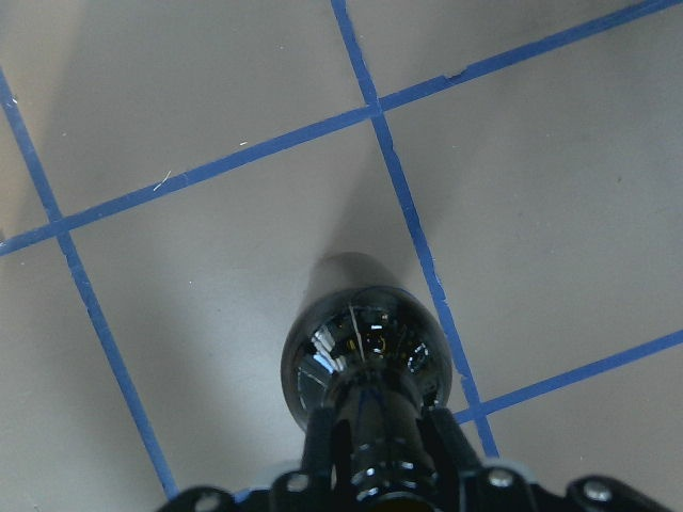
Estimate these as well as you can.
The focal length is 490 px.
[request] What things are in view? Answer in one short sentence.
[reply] A shiny dark bottle-like object, a black gripper with screws, and a pale surface marked with blue lines are in view.
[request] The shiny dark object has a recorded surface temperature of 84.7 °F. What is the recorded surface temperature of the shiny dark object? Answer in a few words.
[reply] 84.7 °F
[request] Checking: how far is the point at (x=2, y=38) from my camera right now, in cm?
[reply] 33.9
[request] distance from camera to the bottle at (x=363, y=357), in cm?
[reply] 18.8
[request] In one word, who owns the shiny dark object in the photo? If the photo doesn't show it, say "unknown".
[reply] Unknown
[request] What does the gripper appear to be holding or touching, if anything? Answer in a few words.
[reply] The top of a shiny dark object
